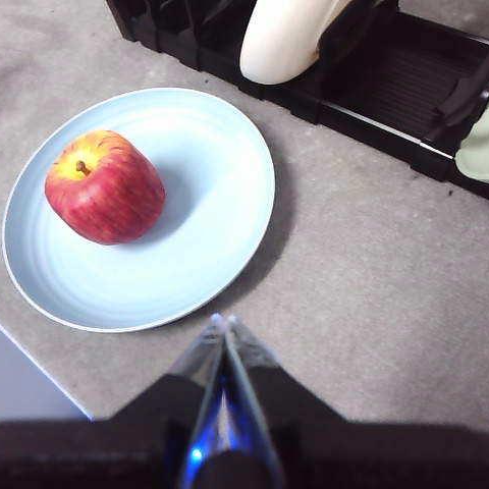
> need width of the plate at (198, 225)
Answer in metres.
0.197 metres.
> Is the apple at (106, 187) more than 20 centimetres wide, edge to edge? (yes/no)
No.
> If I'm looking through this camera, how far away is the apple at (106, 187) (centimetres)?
28.0 centimetres.
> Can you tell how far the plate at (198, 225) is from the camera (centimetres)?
32.7 centimetres.
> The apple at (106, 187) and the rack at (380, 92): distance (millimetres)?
216 millimetres.
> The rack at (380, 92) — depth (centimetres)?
34.7 centimetres.
